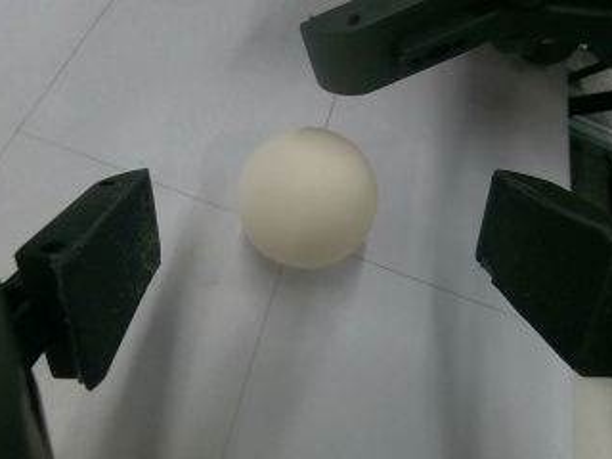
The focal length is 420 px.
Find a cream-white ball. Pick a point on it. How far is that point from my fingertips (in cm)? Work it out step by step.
Where the fingertips would meet: pixel (310, 211), depth ≈ 10.8 cm
Cream-white ball: pixel (308, 197), depth ≈ 10.6 cm
Forward = object depth − fingertip depth = 10.6 − 10.8 = -0.2 cm
Right of the fingertips ≈ -0.1 cm
Down from the fingertips ≈ -0.3 cm
Total distance = √(forward² + right² + down²) = √((-0.2)² + (-0.1)² + (-0.3)²) = 0.4 cm
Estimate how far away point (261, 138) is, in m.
0.151
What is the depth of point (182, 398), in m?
0.112
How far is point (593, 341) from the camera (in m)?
0.074
